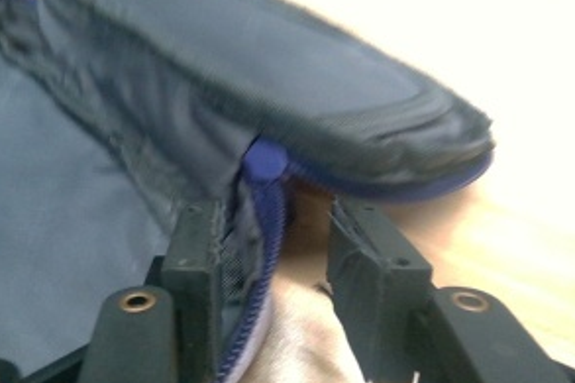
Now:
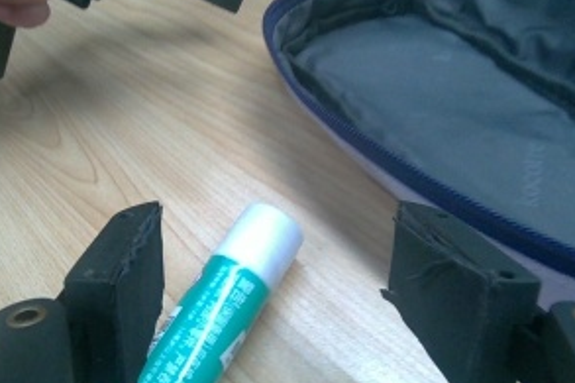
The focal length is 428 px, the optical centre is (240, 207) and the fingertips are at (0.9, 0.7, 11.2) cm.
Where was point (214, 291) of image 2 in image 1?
out of view
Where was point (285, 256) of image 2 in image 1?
out of view
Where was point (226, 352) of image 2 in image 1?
out of view
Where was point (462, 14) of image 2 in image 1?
[34, 44]
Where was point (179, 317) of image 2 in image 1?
out of view
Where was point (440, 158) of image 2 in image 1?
out of view
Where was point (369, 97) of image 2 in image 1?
out of view
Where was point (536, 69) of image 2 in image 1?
[83, 104]
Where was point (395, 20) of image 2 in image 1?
out of view
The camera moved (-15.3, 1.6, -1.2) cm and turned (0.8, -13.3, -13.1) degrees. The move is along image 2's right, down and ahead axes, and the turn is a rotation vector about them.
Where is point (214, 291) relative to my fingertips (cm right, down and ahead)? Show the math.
In image 1: out of view, so can't triangulate
Depth ≈ 14.0 cm
Right of the camera = (x - centre x) × depth / focal length = (214 - 240) × 14.0 / 428 = -0.9 cm
Down from the camera = (y - centre y) × depth / focal length = (291 - 207) × 14.0 / 428 = 2.7 cm
Offset = (right, down, depth) - fingertips = (-0.9, 2.7, 14.0) - (0.9, 0.7, 11.2) = (-1.8, 2.0, 2.8) cm
Between the fingers? no
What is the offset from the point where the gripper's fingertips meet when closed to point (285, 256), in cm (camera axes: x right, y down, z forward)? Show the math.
In image 1: out of view, so can't triangulate
Depth ≈ 15.2 cm
Right of the camera = (x - centre x) × depth / focal length = (285 - 240) × 15.2 / 428 = 1.6 cm
Down from the camera = (y - centre y) × depth / focal length = (256 - 207) × 15.2 / 428 = 1.7 cm
Offset = (right, down, depth) - fingertips = (1.6, 1.7, 15.2) - (0.9, 0.7, 11.2) = (0.7, 1.0, 4.0) cm
Between the fingers? no
